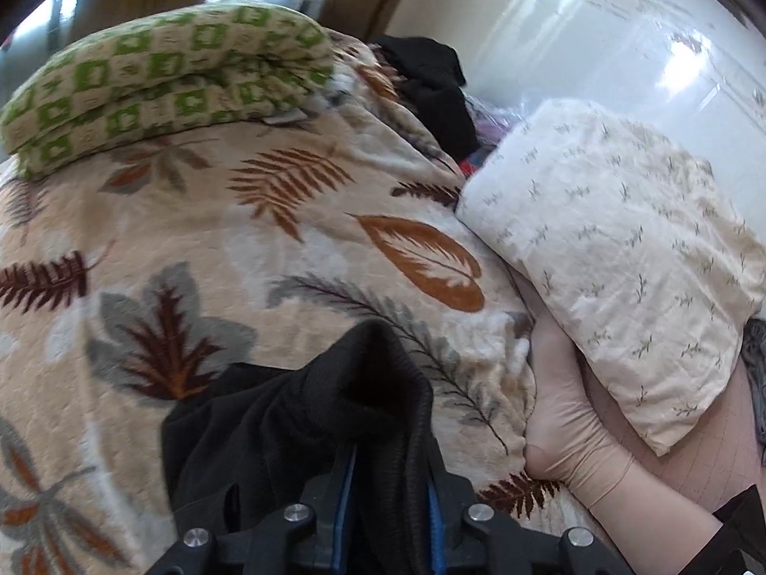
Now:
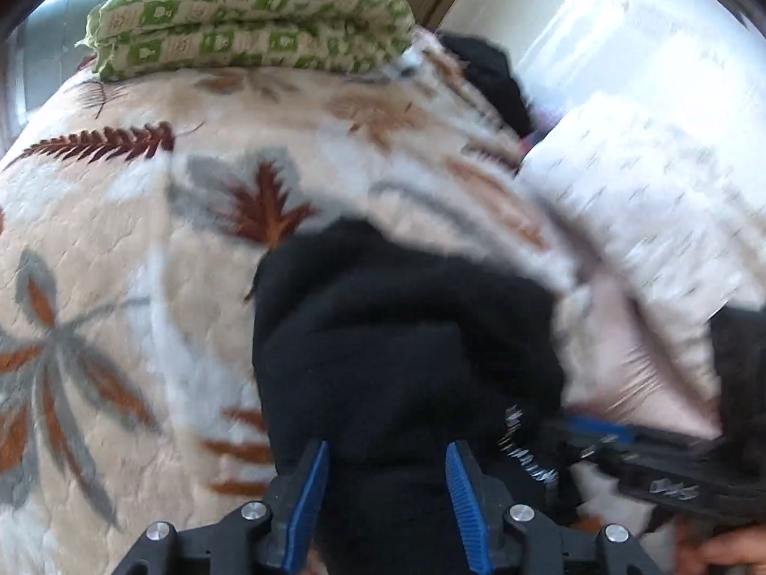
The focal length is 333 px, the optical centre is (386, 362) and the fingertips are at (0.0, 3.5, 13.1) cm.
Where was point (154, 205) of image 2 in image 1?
[80, 369]
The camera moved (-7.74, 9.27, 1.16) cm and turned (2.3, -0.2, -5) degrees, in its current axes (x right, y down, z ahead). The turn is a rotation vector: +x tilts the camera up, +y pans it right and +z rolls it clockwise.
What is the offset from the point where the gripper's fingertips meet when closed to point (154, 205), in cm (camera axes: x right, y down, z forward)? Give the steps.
In image 1: (80, 369)
Lens distortion: too large to triangulate
Depth ≈ 15.8 cm
Right of the camera ≈ -15.0 cm
Down from the camera ≈ -10.2 cm
From the fingertips = (right, down, depth) − fingertips = (-15.0, -10.2, 15.8) − (0.0, 3.5, 13.1) = (-15.0, -13.7, 2.7) cm
Between the fingers? no
